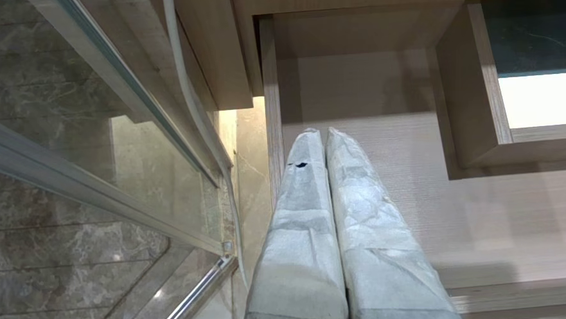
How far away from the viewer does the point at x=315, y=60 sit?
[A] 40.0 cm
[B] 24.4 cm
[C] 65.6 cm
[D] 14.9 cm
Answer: [C] 65.6 cm
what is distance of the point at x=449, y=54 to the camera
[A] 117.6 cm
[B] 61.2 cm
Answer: [B] 61.2 cm
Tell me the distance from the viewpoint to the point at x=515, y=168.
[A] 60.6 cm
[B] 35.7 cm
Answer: [A] 60.6 cm
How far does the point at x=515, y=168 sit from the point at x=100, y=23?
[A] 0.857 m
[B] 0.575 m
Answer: [B] 0.575 m
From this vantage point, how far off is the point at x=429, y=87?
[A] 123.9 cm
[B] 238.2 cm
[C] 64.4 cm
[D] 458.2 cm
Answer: [C] 64.4 cm
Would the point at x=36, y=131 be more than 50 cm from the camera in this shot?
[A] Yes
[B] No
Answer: [B] No
